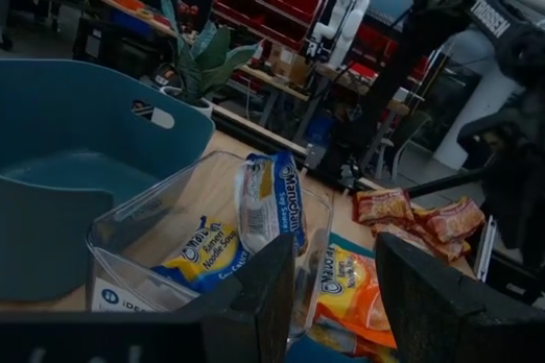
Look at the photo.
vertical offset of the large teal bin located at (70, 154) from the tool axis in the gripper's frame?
4.6 centimetres down
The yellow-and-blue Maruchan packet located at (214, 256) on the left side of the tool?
Yes
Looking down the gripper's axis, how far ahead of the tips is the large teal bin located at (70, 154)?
31.7 centimetres
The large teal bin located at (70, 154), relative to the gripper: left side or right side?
Left
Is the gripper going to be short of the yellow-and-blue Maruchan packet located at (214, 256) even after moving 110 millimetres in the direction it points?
Yes
